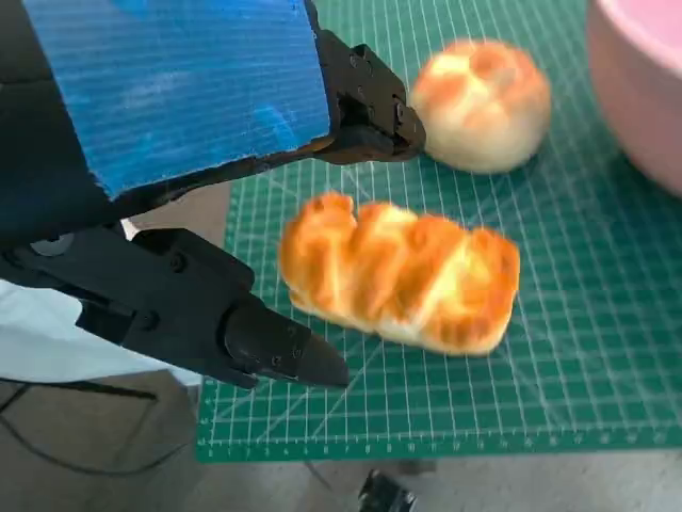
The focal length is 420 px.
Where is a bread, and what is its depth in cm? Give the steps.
Location: (480, 96)
Opposite edges: (480, 42), (480, 172)
Span in the image = 172 - 42 = 130 px
Real span: about 7.0 cm
Depth = focal length * real span / span in the image = 420 * 7.0 / 130 = 22.6 cm
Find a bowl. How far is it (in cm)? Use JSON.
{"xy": [633, 34], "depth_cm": 14.0}
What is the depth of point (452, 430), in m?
0.181
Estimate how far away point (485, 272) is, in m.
0.162
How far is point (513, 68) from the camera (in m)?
0.217
